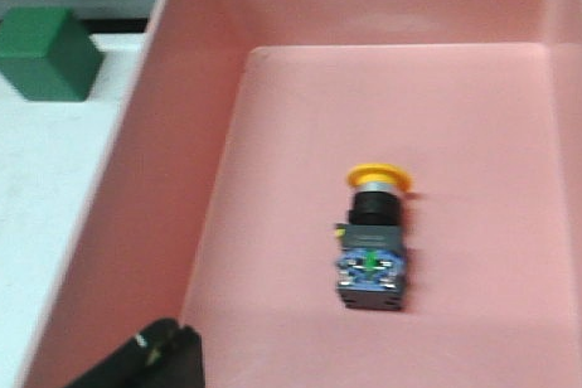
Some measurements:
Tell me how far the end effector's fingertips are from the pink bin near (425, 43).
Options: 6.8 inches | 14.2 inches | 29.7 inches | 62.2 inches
14.2 inches
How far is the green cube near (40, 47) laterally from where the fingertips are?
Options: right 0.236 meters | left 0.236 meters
left 0.236 meters
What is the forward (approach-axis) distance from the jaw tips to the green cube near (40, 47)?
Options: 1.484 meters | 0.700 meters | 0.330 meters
0.330 meters
